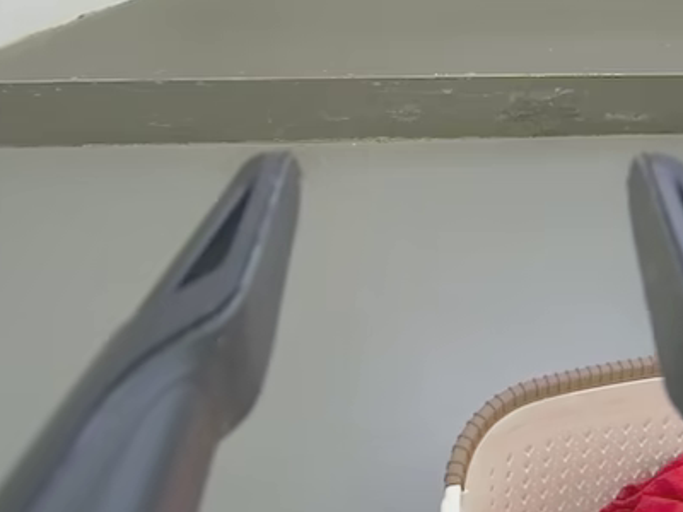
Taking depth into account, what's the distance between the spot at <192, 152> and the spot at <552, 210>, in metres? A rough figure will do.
about 0.36 metres

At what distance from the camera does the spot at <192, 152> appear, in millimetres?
about 839 millimetres

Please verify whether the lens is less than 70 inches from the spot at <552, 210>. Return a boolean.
true

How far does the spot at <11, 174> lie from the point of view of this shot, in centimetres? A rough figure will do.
about 83 centimetres

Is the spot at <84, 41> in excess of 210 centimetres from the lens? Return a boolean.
false

